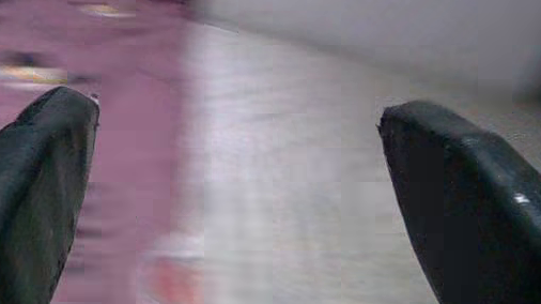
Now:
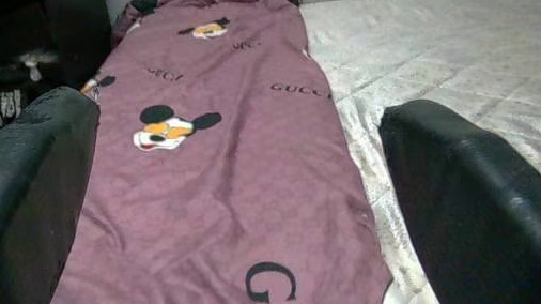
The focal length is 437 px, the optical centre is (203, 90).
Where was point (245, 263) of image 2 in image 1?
hidden
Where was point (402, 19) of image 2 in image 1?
[286, 59]
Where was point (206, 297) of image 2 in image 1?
hidden
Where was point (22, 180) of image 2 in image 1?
on the gripper
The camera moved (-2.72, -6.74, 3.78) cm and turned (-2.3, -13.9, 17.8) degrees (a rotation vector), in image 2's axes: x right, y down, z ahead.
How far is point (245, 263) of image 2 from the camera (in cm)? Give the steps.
Match in image 1: hidden, so can't triangulate
Depth ~ 39.0 cm
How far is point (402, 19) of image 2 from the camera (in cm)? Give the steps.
Match in image 1: (286, 59)
Lens distortion: small
Corrected for the turn = (286, 59) rotated by (2.3, 13.9, -17.8) degrees = (384, -5)
Disparity in y = -5 - 19 = -24 px
Pixels from centre = -5 - 90 = -95 px
Depth = (focal length * move down - pixels from centre * move ahead) / disparity = (437 * (-6.74) - (-95) * 3.78) / (-24) = (-2945.38 - (-359.1)) / (-24) = -2586.28 / (-24) = 107.8 cm
